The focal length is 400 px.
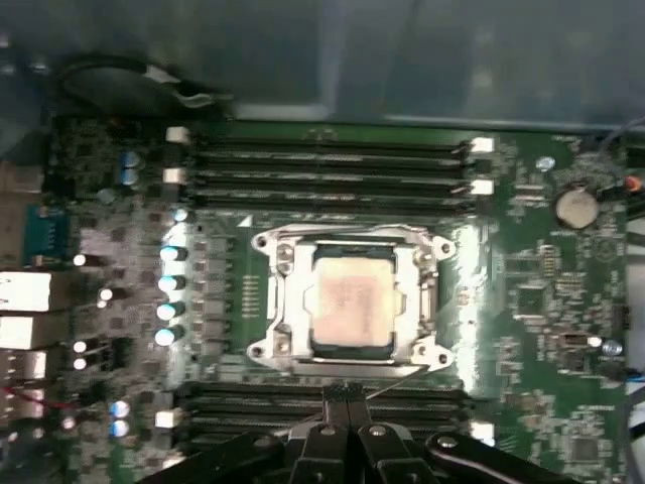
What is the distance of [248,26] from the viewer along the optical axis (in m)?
0.134

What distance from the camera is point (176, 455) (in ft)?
0.618

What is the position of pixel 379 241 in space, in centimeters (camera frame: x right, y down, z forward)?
(3.0, -0.2, 20.1)

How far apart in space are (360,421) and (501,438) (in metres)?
0.119

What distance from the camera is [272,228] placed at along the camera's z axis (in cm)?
20.6

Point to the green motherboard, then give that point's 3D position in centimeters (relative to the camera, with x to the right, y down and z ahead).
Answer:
(524, 304), at (10.5, 3.0, 20.5)

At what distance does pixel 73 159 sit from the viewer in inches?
8.15

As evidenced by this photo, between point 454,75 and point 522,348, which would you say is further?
point 522,348

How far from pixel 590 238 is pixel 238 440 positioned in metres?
0.200

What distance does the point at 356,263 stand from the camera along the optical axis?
0.196 m

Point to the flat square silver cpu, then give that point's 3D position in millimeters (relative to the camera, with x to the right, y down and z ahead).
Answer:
[350, 304], at (15, 28, 196)

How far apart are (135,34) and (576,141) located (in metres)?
0.213

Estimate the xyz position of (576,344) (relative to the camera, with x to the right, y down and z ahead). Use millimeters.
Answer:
(124, 48, 192)

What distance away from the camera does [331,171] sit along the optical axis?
8.09 inches

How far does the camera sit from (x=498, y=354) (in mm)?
203

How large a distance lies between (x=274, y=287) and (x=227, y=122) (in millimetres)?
89

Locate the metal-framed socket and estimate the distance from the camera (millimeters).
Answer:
[271, 304], 200 millimeters

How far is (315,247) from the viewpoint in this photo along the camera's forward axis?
200 mm

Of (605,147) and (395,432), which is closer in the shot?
(395,432)
